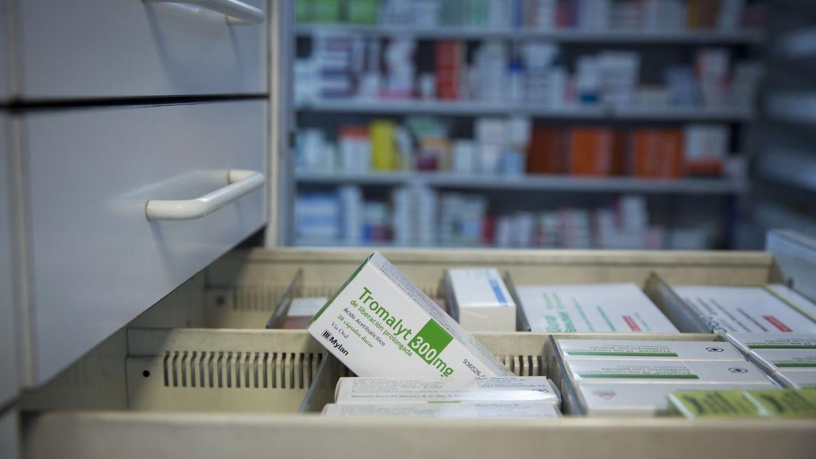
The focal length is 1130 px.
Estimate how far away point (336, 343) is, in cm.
65.3
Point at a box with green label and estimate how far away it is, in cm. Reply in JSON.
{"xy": [396, 331], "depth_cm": 65.0}
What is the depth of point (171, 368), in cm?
67.9
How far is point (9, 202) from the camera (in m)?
0.504
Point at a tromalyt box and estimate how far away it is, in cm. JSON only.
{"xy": [447, 389], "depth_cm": 62.7}
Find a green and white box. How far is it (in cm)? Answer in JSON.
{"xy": [444, 410], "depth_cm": 59.9}
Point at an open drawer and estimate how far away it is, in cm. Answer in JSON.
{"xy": [326, 273], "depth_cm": 83.5}
